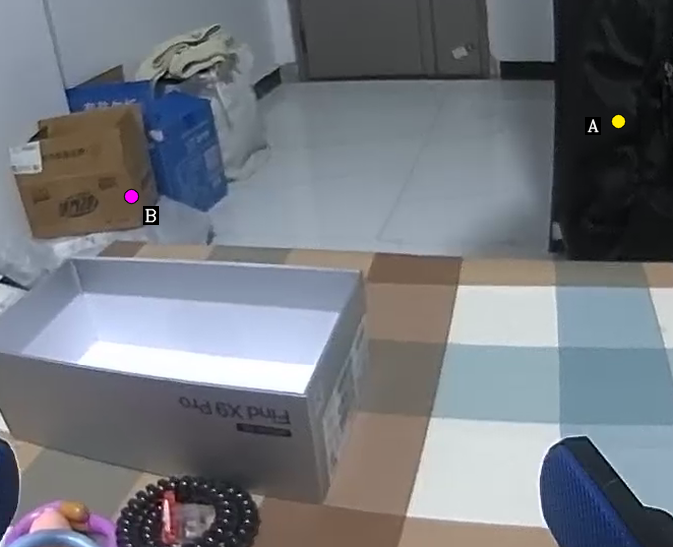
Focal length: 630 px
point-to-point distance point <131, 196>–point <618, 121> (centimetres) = 96.3
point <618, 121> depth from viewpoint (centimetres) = 49.0
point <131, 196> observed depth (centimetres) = 119.9
